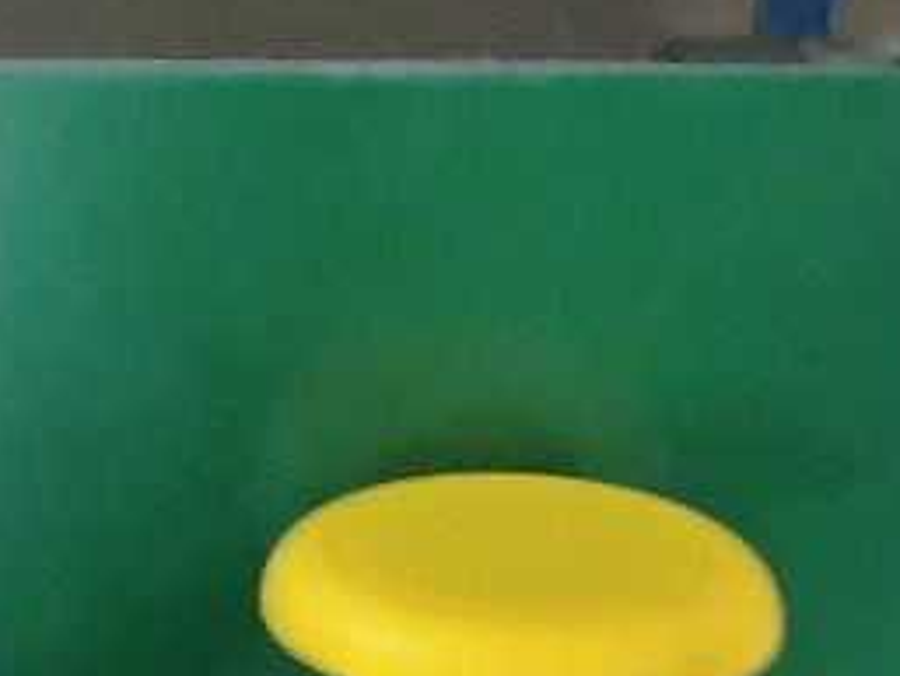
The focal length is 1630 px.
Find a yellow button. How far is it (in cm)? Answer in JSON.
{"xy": [516, 618], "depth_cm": 12.5}
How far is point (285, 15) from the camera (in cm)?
20.4
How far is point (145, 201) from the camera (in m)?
0.140
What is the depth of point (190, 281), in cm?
14.2
